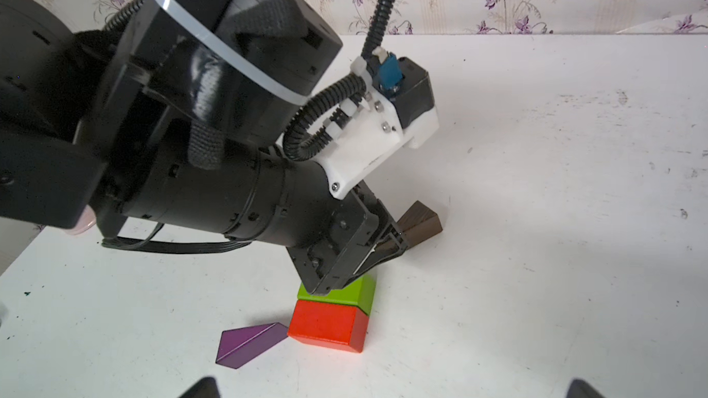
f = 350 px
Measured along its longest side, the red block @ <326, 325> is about 2.5 inches.
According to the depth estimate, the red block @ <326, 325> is 11.3 inches from the camera.
